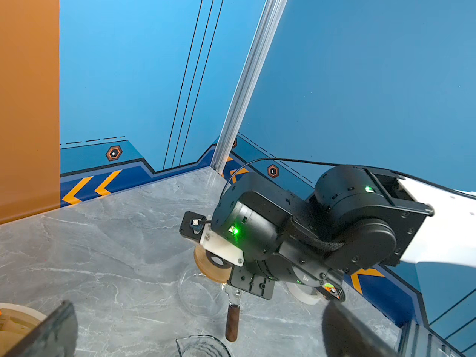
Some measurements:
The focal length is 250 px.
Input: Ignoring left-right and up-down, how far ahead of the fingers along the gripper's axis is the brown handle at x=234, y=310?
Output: I'd say 23.6 centimetres.
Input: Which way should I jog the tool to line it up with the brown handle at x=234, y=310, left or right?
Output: I'd say right.
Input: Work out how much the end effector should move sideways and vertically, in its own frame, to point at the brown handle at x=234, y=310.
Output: You'd move 6.2 centimetres to the right and 32.0 centimetres down.
